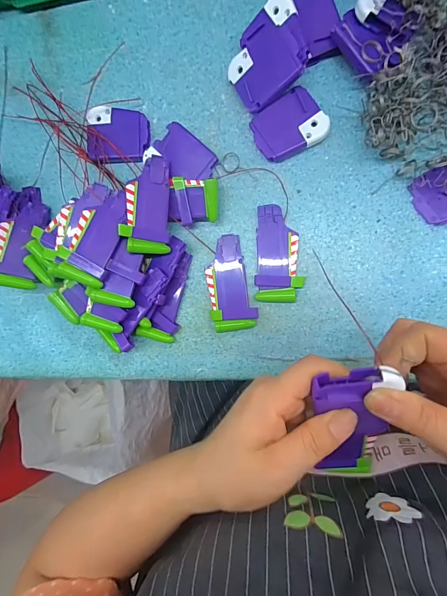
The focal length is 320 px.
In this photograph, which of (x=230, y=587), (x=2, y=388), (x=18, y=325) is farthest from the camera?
(x=2, y=388)

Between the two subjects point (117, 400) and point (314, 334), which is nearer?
point (314, 334)

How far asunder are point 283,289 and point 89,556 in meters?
0.27

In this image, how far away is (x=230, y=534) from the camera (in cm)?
21.4

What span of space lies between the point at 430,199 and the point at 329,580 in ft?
0.95

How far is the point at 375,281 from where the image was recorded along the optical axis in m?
0.29

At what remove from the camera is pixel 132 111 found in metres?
0.31

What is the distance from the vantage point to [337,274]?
0.29m

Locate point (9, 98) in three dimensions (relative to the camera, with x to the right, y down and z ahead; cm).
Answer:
(-22.6, -21.1, 33.5)

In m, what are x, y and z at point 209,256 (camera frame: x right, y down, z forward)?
(-0.013, -0.041, 0.312)

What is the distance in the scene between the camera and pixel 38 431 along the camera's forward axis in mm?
761

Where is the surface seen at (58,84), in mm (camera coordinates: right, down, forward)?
(-168, -219, 322)

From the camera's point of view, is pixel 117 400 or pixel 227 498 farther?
pixel 117 400

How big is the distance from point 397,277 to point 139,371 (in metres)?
0.26

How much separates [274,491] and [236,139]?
28.9 centimetres

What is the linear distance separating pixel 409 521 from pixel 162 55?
1.400 ft

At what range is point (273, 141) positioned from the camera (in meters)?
0.28

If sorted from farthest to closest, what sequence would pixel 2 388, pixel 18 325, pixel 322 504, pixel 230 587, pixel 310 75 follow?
pixel 2 388, pixel 18 325, pixel 310 75, pixel 322 504, pixel 230 587

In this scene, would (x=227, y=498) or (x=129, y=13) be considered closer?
(x=227, y=498)

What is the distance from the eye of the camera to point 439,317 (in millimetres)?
280

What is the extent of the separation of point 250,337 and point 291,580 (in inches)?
6.87

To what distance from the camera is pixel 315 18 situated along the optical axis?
0.27 meters

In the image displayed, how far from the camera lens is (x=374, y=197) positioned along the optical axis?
0.28 meters
